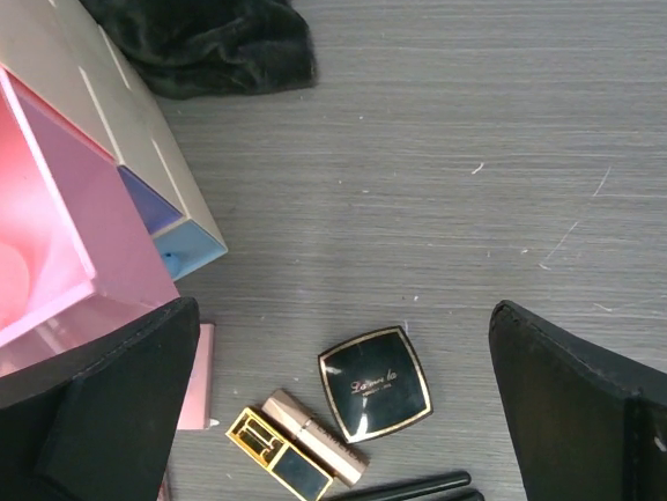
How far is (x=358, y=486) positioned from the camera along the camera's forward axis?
0.33 metres

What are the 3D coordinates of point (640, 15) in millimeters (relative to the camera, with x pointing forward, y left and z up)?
(399, -254, 193)

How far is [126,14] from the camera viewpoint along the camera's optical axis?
1.154ft

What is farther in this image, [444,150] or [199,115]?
[199,115]

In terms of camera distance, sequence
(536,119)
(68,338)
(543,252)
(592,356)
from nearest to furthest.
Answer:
(592,356), (68,338), (543,252), (536,119)

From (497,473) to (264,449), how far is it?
0.507 feet

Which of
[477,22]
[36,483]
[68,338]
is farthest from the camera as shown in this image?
[477,22]

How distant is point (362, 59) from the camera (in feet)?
1.37

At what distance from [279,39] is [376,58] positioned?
0.08 meters

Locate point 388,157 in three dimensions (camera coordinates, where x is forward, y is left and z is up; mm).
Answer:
(392, -44, 73)

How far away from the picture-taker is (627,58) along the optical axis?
0.39m

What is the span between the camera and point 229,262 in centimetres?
38.6

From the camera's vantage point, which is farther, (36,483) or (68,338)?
(68,338)

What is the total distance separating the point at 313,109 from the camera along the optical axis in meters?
0.41

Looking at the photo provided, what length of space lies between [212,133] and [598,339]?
334 millimetres

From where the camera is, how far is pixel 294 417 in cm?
33.4

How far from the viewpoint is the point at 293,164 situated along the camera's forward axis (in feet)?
1.31

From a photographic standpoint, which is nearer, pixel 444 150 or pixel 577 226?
pixel 577 226

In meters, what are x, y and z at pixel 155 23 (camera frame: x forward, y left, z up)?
(0.361, 0.127, 0.163)

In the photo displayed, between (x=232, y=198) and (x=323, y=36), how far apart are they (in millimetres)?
161

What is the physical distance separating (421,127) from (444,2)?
0.396ft

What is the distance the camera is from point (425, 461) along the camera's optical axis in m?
0.33

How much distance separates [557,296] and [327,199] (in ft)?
0.60
